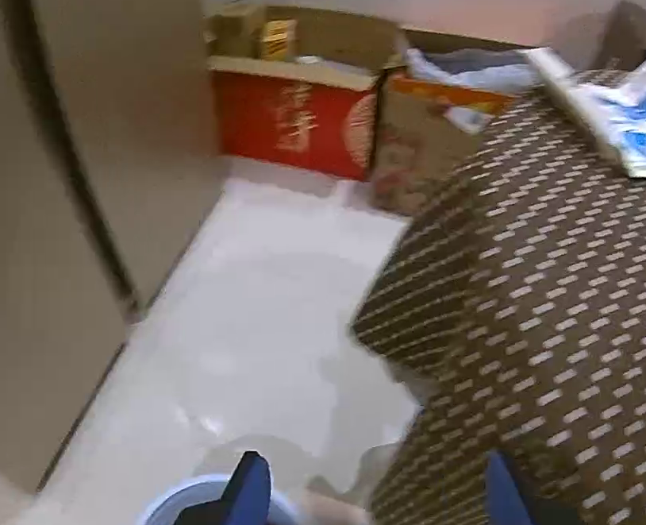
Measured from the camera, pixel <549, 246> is 214 millimetres away.
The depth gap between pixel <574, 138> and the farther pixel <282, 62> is 908 millimetres.
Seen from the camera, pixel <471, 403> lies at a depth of 194 millimetres.
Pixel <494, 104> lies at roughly 996 millimetres from the camera.
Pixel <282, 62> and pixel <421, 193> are 493 millimetres apart.
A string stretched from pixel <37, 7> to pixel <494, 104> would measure 897 millimetres.
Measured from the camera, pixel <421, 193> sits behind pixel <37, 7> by 668 millimetres.
